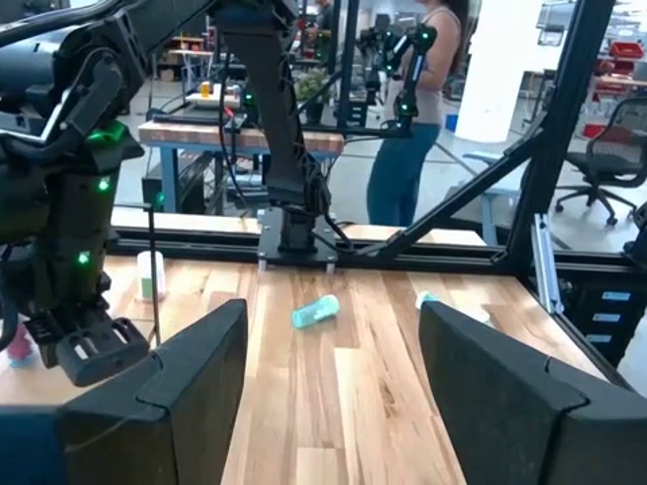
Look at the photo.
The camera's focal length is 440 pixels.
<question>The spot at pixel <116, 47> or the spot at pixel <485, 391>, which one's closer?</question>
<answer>the spot at pixel <485, 391></answer>
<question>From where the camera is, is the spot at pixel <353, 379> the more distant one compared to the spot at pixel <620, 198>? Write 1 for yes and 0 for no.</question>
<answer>0</answer>
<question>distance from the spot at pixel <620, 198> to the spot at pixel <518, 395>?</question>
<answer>~409.5 centimetres</answer>
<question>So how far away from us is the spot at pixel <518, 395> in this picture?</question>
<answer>~7.0 centimetres</answer>
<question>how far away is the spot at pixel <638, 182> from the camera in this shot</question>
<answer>~328.7 centimetres</answer>
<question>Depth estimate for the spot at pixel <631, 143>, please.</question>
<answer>~330.3 centimetres</answer>
